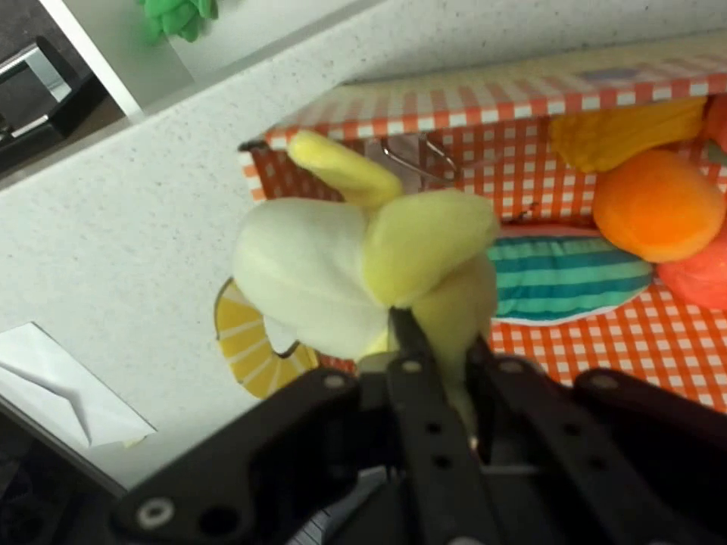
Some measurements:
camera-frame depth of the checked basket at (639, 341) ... 32.9 cm
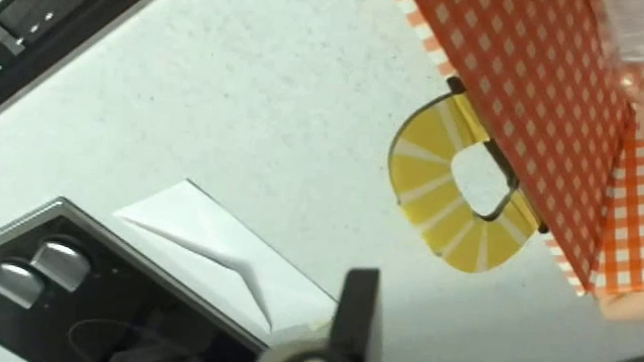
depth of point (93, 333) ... 72.6 cm
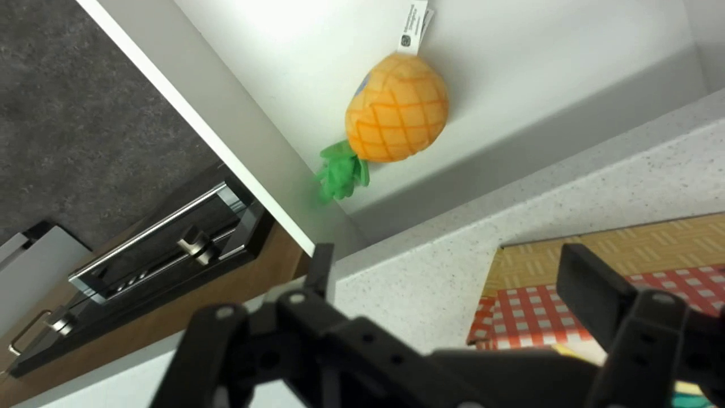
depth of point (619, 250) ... 25.1 cm
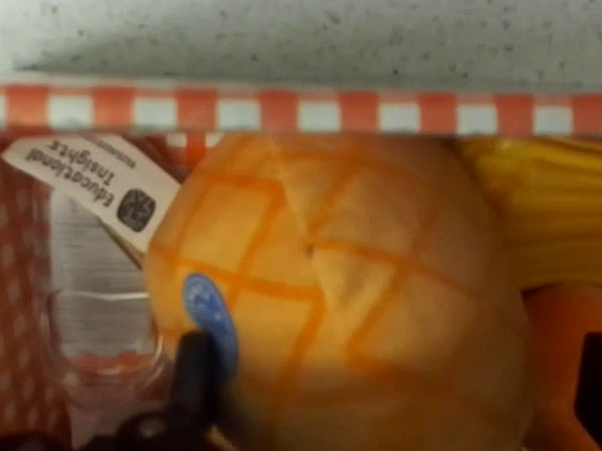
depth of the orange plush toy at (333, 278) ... 13.5 cm
